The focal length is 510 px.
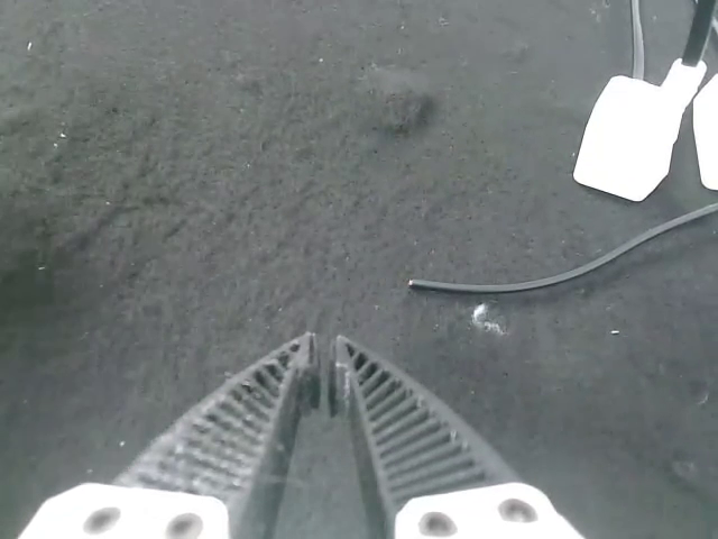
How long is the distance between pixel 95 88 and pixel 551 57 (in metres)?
0.20

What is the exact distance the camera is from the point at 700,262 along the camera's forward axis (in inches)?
7.42

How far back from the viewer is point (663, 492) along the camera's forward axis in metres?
0.16

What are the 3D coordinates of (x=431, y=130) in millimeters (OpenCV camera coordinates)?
(33, -55, 215)

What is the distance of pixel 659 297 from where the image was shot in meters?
0.18

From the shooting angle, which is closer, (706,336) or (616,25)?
(706,336)

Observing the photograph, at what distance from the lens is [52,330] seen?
18.4cm

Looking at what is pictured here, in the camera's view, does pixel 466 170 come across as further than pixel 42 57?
No

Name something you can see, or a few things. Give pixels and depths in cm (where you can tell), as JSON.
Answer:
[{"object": "thin black cord", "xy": [539, 284]}, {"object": "white socket", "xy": [627, 133], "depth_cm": 20.3}]

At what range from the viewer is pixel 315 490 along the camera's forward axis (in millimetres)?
161

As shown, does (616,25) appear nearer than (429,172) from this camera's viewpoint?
No

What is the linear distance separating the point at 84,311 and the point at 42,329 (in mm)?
16

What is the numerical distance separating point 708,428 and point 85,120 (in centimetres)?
26.3

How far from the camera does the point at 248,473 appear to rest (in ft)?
0.28

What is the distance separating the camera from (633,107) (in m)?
0.20

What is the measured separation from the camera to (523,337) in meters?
0.18

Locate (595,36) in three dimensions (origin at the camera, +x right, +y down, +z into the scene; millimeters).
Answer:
(111, -103, 233)

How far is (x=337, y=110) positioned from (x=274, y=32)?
5.5 centimetres
